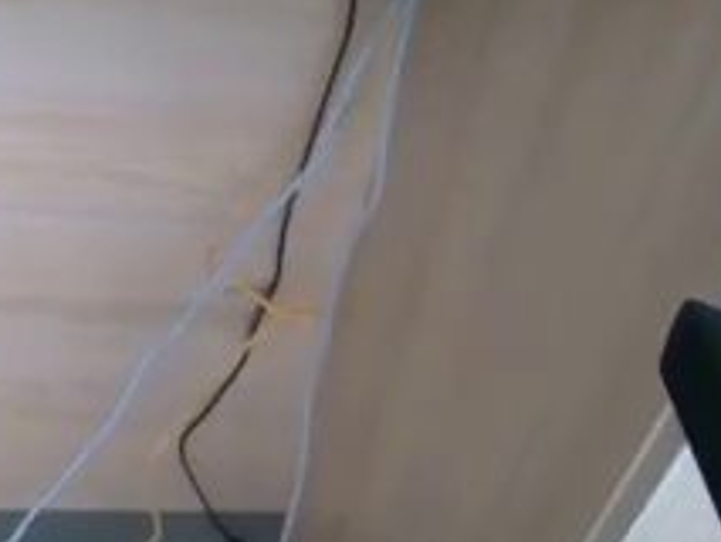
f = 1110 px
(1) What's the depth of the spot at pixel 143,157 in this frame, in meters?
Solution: The spot at pixel 143,157 sits about 0.921 meters away.
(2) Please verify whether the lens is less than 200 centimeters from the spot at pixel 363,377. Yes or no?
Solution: yes
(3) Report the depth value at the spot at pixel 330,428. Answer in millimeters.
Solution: Roughly 1062 millimeters.
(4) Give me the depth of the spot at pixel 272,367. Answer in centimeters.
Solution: About 109.5 centimeters from the camera.
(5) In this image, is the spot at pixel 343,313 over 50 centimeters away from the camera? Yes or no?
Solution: yes
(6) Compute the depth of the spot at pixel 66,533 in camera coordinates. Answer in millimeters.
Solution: It's roughly 1158 millimeters from the lens.
